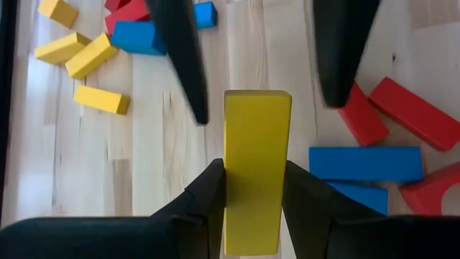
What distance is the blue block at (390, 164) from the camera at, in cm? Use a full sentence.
The distance between the lens and the blue block at (390, 164) is 19.9 centimetres.

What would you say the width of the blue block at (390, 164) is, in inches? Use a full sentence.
The span of the blue block at (390, 164) from edge to edge is 1.1 inches.

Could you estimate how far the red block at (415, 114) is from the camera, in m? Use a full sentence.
The red block at (415, 114) appears at a camera distance of 0.198 metres.

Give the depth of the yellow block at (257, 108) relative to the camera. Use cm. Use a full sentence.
The range from the camera to the yellow block at (257, 108) is 8.7 centimetres.

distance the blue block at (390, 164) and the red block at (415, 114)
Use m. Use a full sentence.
The estimated distance from the red block at (415, 114) to the blue block at (390, 164) is 0.048 metres.

